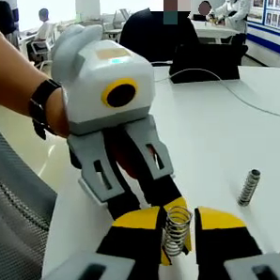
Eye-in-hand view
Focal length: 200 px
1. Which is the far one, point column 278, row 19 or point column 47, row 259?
point column 278, row 19
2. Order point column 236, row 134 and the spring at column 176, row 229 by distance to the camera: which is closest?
spring at column 176, row 229
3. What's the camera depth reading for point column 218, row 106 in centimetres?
43.0
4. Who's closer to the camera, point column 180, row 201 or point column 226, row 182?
point column 180, row 201
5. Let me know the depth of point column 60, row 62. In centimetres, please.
13.2
